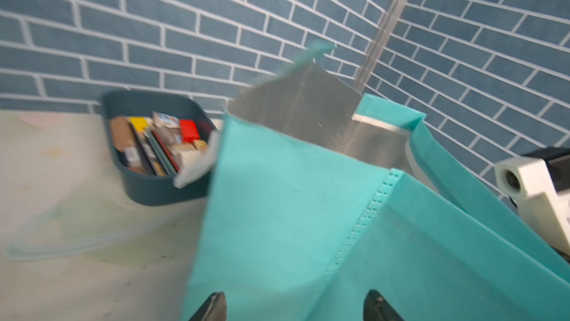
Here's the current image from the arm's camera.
Along the gripper's axis, how far is the small dark blue plastic bin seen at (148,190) ahead of the jaws in centimetres? A rough figure will do. Format: JSON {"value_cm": 19}
I need to line up with the tall teal foil-lined delivery bag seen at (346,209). How far sideways in centimetres? A rough figure will do. Format: JSON Count right as positive. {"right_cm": 3}
If the hand keeps moving straight where it points, how far until the fingertips are level with the tall teal foil-lined delivery bag in centimetres? A rough figure will do. Format: JSON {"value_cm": 4}
